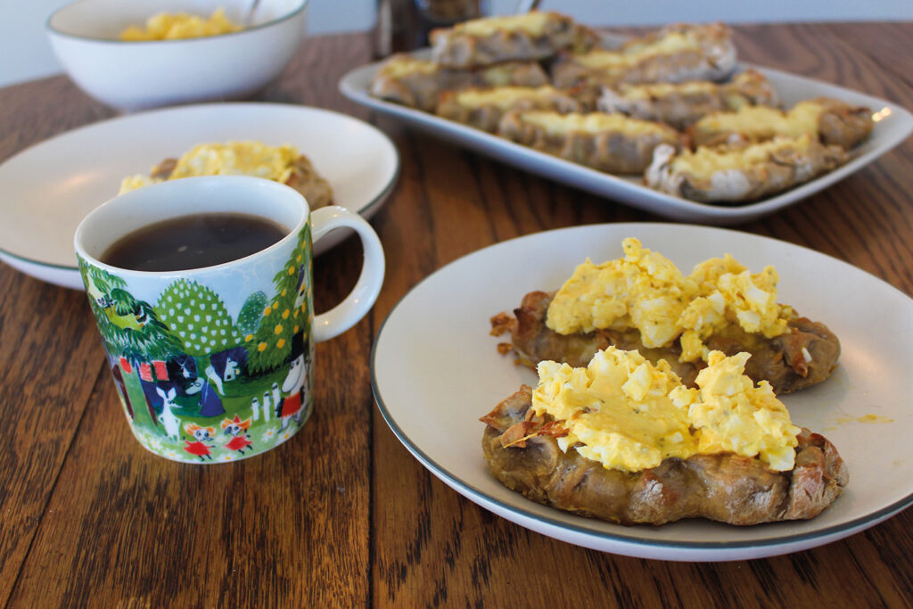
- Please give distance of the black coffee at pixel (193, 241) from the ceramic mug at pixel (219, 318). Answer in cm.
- 4.7 cm
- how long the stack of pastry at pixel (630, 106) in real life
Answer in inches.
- 10.9 in
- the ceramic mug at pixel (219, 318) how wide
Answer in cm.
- 8.6 cm
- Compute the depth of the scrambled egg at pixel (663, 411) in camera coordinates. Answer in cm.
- 37.1 cm
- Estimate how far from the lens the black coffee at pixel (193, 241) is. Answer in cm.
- 41.7 cm
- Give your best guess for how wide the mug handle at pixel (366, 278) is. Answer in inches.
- 1.1 in
